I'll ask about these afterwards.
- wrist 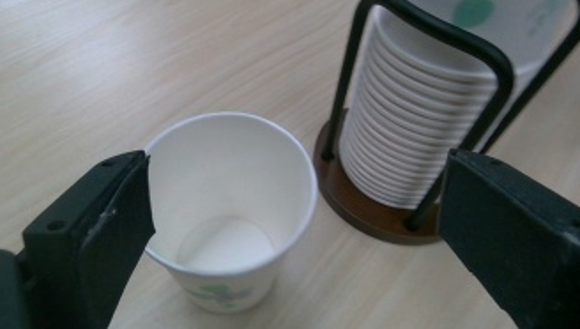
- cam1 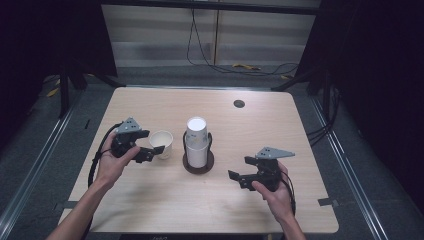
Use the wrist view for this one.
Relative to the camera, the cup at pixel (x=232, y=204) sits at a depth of 0.217 m.
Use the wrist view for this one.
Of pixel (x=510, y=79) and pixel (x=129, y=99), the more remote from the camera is pixel (x=129, y=99).
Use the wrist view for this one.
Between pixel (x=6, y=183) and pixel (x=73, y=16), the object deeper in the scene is pixel (x=73, y=16).
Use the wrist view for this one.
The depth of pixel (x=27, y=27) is 0.310 m.
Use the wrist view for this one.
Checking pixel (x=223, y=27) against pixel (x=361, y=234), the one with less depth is pixel (x=361, y=234).
